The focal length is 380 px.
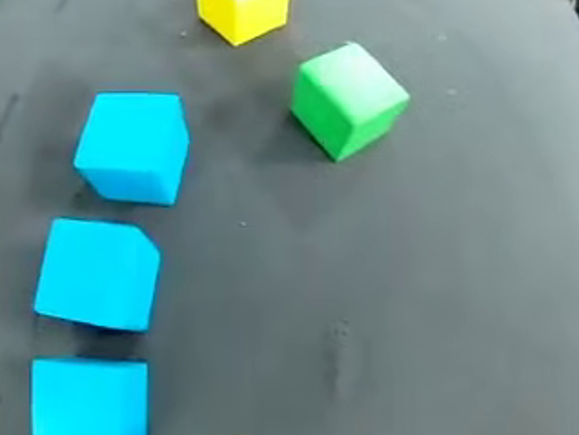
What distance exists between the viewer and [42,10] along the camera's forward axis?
16.9cm

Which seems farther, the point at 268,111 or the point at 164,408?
the point at 268,111

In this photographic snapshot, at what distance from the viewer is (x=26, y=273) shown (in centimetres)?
12.2

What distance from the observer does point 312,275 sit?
0.451ft

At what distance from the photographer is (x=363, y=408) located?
125 mm

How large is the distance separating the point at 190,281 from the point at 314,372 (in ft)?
0.179

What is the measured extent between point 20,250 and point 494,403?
20.6 cm

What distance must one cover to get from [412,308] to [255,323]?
0.198 feet

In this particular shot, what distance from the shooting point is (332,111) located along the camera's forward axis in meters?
0.133

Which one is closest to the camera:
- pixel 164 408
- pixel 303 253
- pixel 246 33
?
pixel 164 408

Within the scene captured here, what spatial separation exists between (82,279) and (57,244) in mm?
14

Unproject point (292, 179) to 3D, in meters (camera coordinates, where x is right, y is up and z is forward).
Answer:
(0.001, 0.015, 0.148)

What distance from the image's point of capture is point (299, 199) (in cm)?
14.6

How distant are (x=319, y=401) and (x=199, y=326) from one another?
0.050 m

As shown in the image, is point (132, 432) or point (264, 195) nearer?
point (132, 432)

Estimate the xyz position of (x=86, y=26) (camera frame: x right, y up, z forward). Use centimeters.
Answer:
(-9.9, 10.8, 16.5)

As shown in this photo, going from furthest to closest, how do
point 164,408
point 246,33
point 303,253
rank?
point 246,33 → point 303,253 → point 164,408

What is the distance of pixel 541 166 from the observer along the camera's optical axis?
17.5 centimetres

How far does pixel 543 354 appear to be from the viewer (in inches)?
5.62

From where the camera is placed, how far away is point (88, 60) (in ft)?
0.516

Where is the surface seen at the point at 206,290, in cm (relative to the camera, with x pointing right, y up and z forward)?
(-2.9, -2.5, 13.0)

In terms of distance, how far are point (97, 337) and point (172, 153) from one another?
7.1cm

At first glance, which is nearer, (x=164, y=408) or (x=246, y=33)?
(x=164, y=408)
